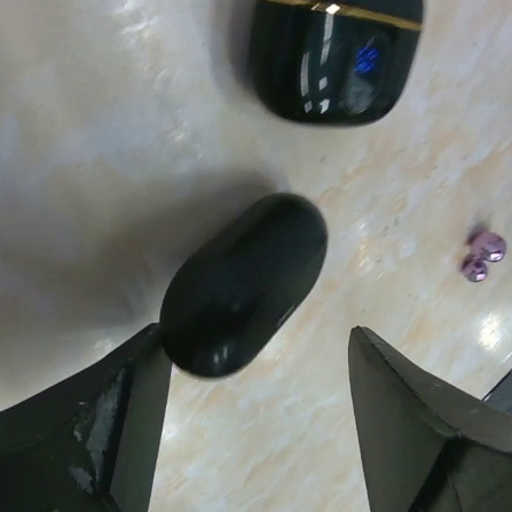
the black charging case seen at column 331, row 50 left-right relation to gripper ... right
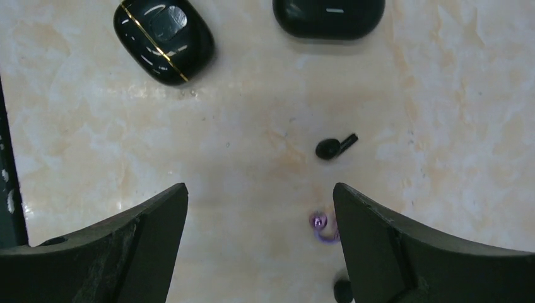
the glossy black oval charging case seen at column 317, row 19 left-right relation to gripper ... right
